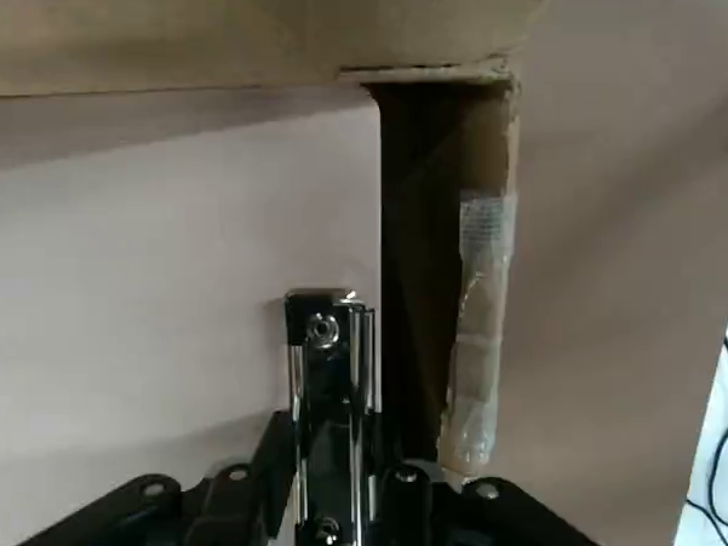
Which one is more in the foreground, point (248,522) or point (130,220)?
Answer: Point (248,522).
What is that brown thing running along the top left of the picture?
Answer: Part of a cardboard box
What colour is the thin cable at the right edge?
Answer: Black
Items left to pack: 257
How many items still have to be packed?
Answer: 257 items
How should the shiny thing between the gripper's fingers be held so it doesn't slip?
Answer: Firmly, by its two long sides
